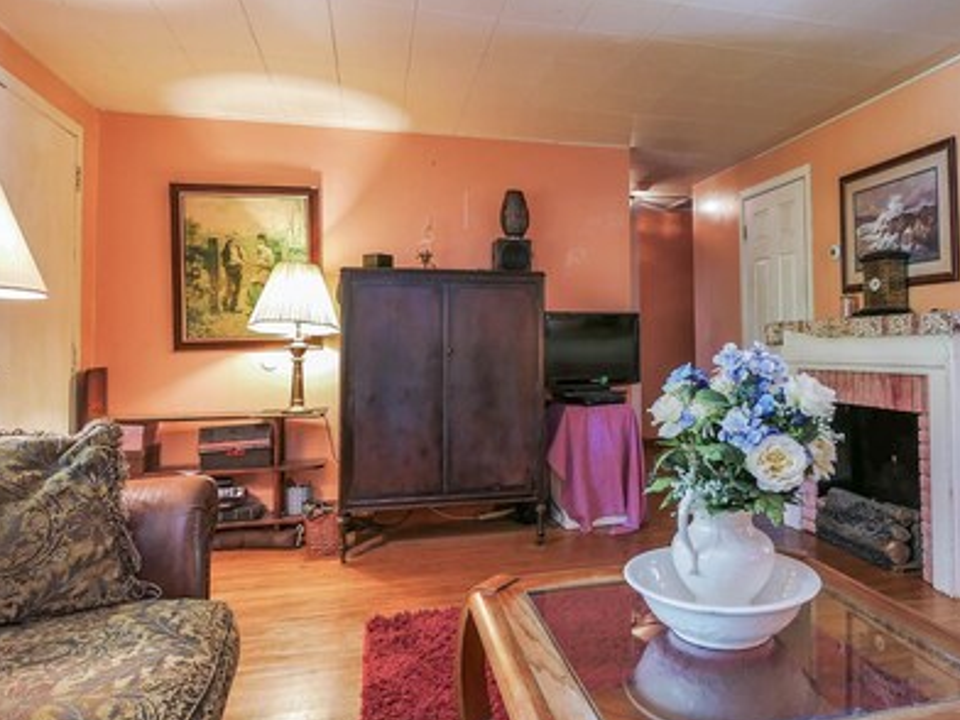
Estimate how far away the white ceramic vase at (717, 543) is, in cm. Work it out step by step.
Endpoints: (702, 502), (702, 603)
Actual span ~ 19.6 cm
Span in pixels = 603 - 502 = 101 px
Focal length ~ 650 px
Depth = focal length * actual span / span in pixels = 650 * 19.6 / 101 = 126.1 cm
